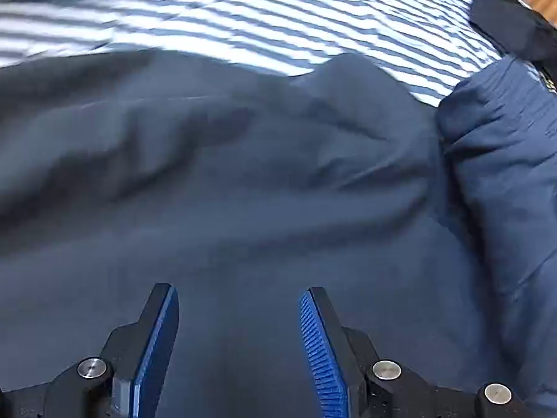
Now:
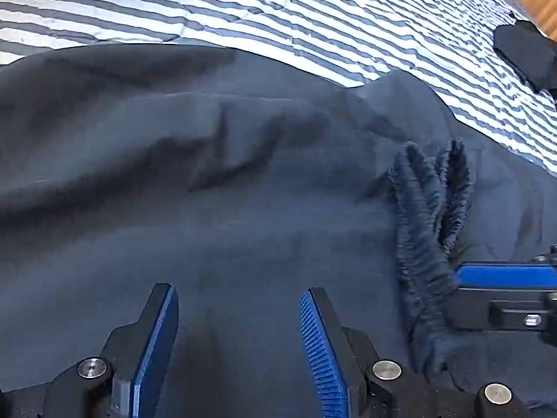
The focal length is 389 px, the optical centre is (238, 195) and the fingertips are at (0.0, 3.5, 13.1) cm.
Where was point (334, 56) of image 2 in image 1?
[278, 44]
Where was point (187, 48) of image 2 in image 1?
[107, 55]
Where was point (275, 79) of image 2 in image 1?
[192, 78]
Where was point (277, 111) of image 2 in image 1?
[192, 110]
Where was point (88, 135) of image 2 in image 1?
[2, 156]
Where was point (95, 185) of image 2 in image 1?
[12, 204]
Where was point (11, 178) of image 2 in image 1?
out of view
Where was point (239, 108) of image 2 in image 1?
[151, 112]
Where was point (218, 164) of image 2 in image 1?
[127, 172]
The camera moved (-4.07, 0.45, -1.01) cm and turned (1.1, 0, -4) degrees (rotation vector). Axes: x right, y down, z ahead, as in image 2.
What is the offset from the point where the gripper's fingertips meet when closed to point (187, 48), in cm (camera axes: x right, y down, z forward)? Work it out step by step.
Same point in image 1: (107, 55)
Lens distortion: too large to triangulate
Depth ≈ 19.5 cm
Right of the camera ≈ -2.7 cm
Down from the camera ≈ -7.8 cm
From the fingertips = (right, down, depth) - fingertips = (-2.7, -7.8, 19.5) - (0.0, 3.5, 13.1) = (-2.7, -11.3, 6.4) cm
If I closed now, would that point be between the fingertips? no
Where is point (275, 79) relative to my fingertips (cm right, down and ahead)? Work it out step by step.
Same point in image 1: (192, 78)
Lens distortion: small
Corrected for the turn = (192, 78) rotated by (-1.1, 0, 4) degrees = (200, 83)
Shift in x = 200 - 275 = -75 px
Pixels from centre = 200 - 238 = -38 px
Depth = (focal length * move right - pixels from centre * move ahead) / shift = (389 * (-4.07) - (-38) * (-1.01)) / (-75) = (-1583.23 - 38.38) / (-75) = -1621.61 / (-75) = 21.6 cm
Right of the camera ≈ 2.1 cm
Down from the camera ≈ -6.7 cm
From the fingertips = (right, down, depth) - fingertips = (2.1, -6.7, 21.6) - (0.0, 3.5, 13.1) = (2.1, -10.2, 8.5) cm
If I closed now, would that point be between the fingertips? no
